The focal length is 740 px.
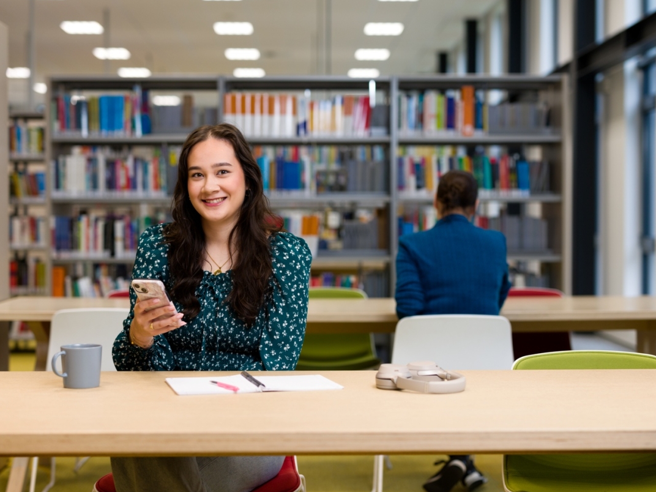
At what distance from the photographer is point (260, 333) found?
1.89 metres

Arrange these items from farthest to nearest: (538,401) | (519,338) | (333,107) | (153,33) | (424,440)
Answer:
(153,33) > (333,107) > (519,338) > (538,401) > (424,440)

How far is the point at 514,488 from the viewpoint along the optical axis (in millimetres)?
1812

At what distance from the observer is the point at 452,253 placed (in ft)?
9.49

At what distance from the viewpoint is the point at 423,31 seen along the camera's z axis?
1013 centimetres

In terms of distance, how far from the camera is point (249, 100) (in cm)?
505

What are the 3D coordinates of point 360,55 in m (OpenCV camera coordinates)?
(0.51, -2.97, 11.56)

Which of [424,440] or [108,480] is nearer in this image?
[424,440]

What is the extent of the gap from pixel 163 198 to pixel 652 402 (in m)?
4.06

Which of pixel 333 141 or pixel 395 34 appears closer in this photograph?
pixel 333 141

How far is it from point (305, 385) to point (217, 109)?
379 cm

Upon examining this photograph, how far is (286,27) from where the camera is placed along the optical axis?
988 centimetres

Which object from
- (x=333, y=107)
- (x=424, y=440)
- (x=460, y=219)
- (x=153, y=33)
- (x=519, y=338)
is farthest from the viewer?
(x=153, y=33)

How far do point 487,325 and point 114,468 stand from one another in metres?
1.38

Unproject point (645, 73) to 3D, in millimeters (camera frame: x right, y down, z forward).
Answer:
(2685, -1460, 6217)

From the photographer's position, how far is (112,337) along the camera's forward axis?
255cm

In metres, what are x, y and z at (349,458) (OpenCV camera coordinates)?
(0.10, 1.00, 3.49)

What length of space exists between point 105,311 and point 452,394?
1442 mm

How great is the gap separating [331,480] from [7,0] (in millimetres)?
7431

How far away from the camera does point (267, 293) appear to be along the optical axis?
1.91 m

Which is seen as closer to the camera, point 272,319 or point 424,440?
point 424,440

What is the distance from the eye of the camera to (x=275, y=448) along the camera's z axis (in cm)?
122

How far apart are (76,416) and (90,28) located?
30.5 ft
